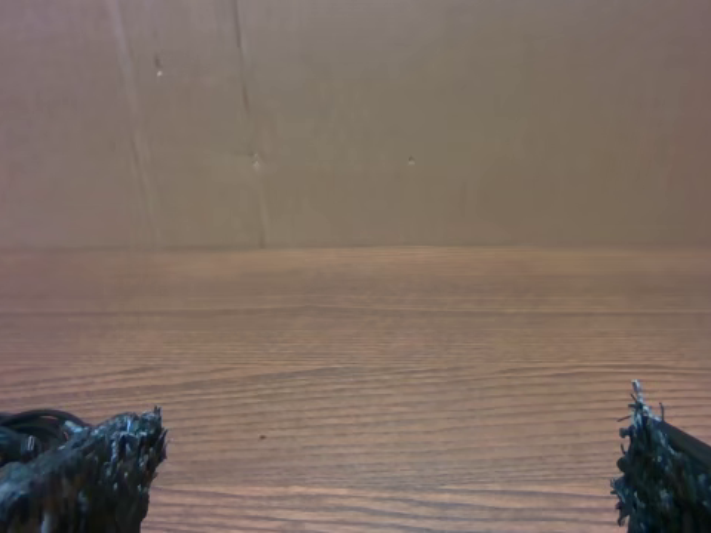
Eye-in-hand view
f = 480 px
<question>At which pixel can you see the brown cardboard wall, and how far away, in cm? It may not be in the frame, in which case answer "not visible".</question>
<answer>[400, 119], 57.0 cm</answer>
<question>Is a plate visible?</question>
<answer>no</answer>
<question>the depth at the spot at pixel [128, 361] in cm? Digits only.</question>
<answer>43.8</answer>
<question>What is the distance between the camera and the can at [147, 365] in cm? Digits only. It may not be in the frame, in which case answer "not visible".</question>
<answer>not visible</answer>
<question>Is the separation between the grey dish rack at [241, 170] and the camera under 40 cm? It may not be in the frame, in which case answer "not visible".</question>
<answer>not visible</answer>
